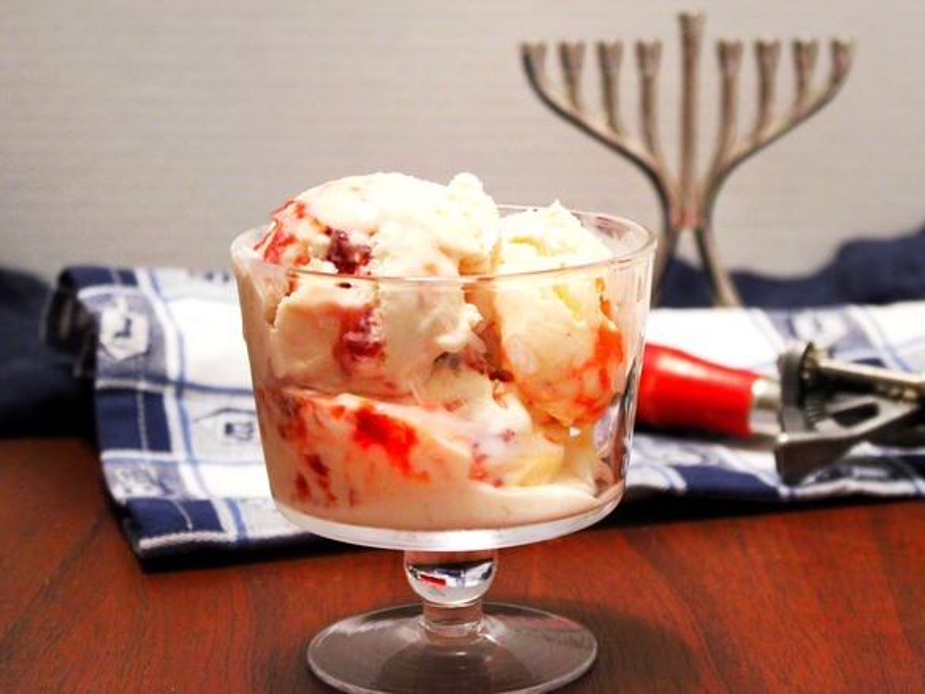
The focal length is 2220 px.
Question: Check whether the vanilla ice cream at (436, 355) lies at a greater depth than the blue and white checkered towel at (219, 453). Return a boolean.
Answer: False

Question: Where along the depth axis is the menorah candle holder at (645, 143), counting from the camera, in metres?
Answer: Approx. 0.919 metres

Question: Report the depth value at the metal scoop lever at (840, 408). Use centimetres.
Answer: Approx. 62.1 centimetres

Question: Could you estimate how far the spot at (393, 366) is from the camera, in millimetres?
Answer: Approx. 444 millimetres

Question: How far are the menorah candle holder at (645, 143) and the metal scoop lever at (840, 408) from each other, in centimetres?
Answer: Approx. 31.9 centimetres

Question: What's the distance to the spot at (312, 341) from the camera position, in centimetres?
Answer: Approx. 44.3 centimetres

